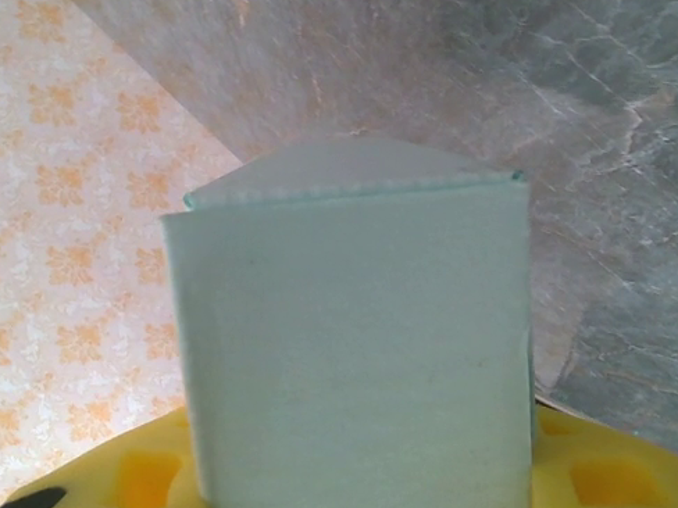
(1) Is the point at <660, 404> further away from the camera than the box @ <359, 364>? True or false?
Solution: True
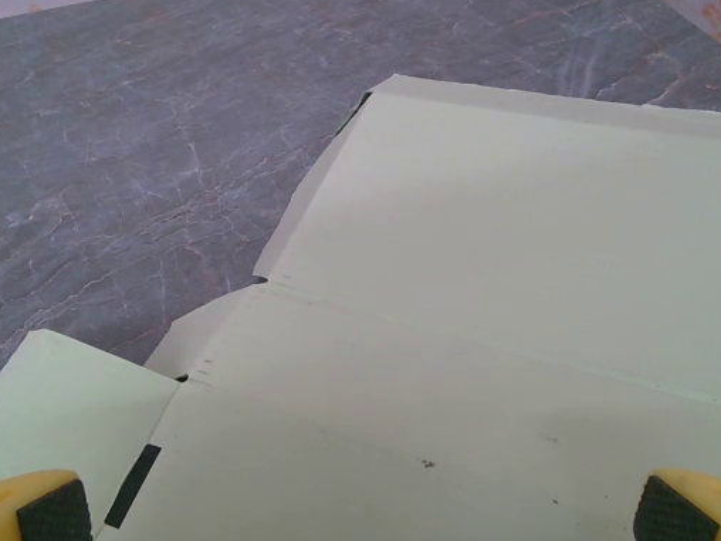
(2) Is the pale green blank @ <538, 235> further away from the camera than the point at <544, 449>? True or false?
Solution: True
